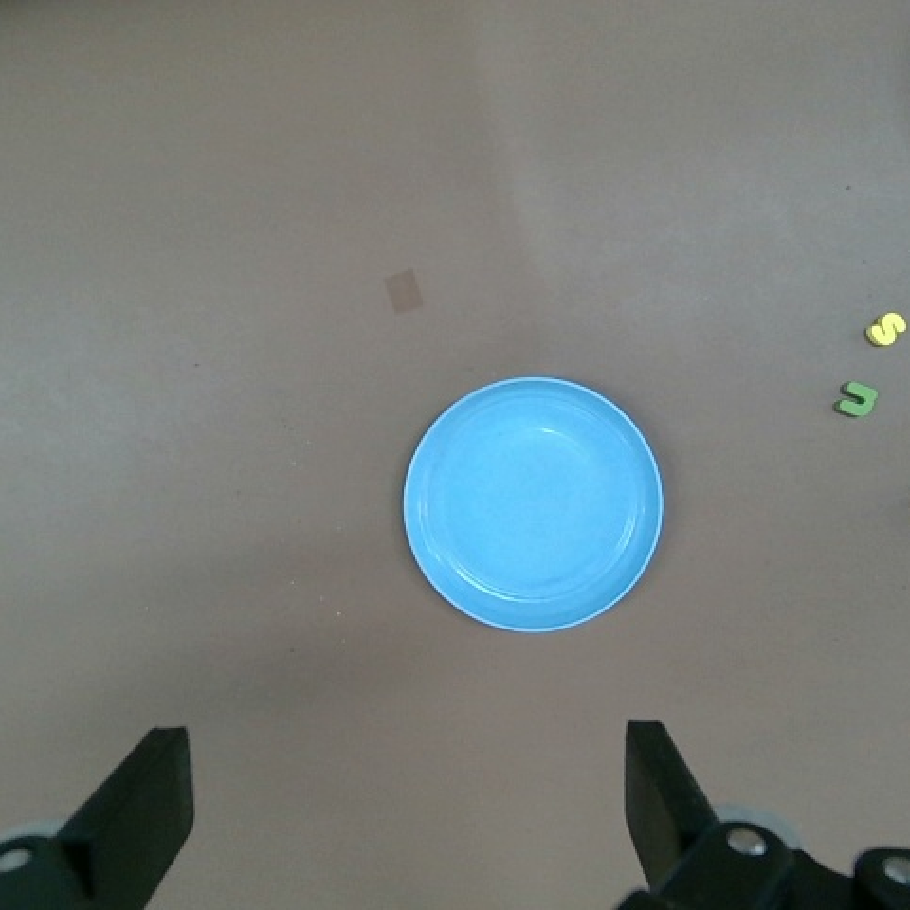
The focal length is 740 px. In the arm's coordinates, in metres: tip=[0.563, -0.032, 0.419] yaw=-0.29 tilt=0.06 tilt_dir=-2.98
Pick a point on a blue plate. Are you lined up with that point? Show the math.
Blue plate: pixel (533, 501)
Going straight down, the gripper lands at: (477, 480)
Offset right in the image: about 0.045 m
Offset up in the image: about -0.017 m
Image right, in the arm's axes = (cos(yaw), sin(yaw)) = (cos(-0.29), sin(-0.29)) = (0.958, -0.286)
Image up, in the arm's axes = (-sin(yaw), cos(yaw)) = (0.286, 0.958)
Move = offset right * image right + offset up * image up = 0.045 * (0.958, -0.286) + (-0.017) * (0.286, 0.958) = (0.038, -0.029) m
Goal = tip + move = (0.563, -0.032) + (0.038, -0.029) = (0.601, -0.061) m
Length of the move = sqrt(0.038^2 + (-0.029)^2) = 0.048 m
Lined up (within 0.02 m)? 0.048 >= 0.02, so no
